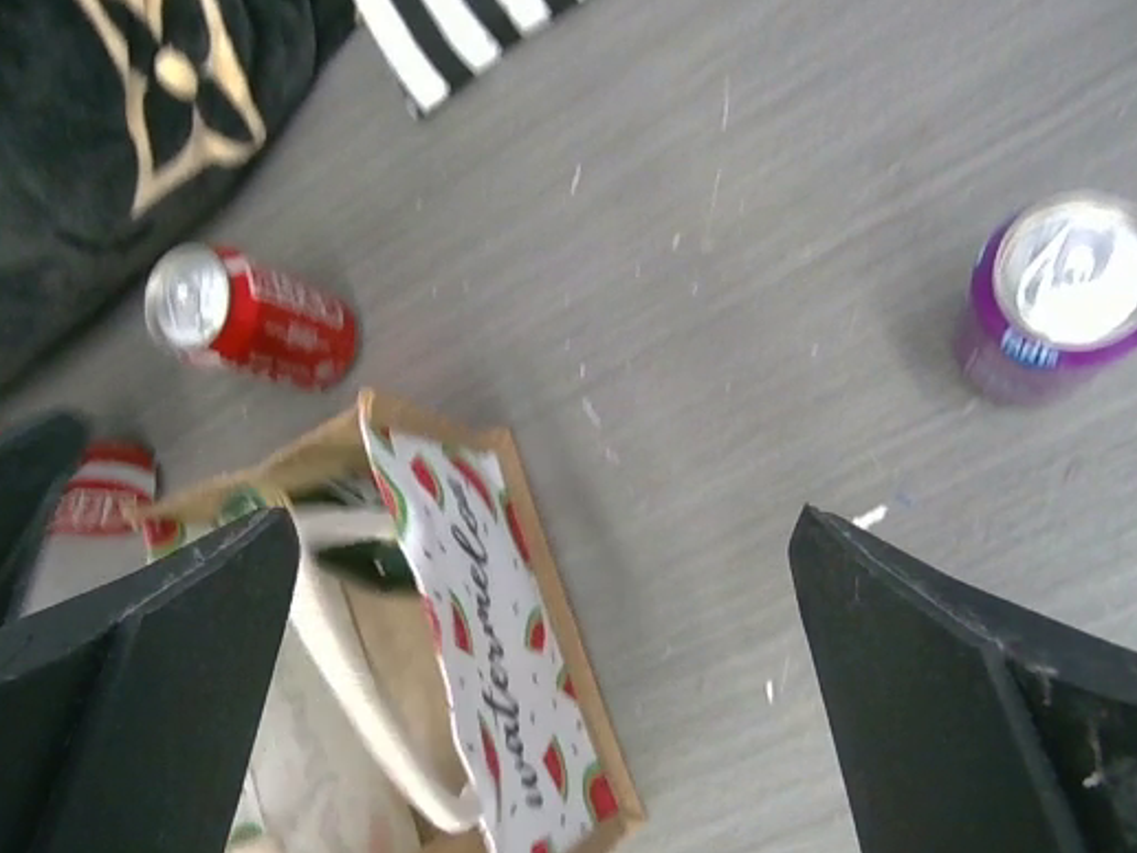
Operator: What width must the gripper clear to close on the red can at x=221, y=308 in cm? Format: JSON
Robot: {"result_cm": 5.6}
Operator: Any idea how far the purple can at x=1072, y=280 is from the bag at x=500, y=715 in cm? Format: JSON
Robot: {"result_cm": 28.4}
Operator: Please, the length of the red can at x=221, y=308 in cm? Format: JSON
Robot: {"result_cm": 11.9}
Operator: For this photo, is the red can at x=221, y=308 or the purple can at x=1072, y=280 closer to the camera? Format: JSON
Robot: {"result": "purple can"}
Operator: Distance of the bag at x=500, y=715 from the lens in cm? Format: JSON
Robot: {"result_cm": 38.1}
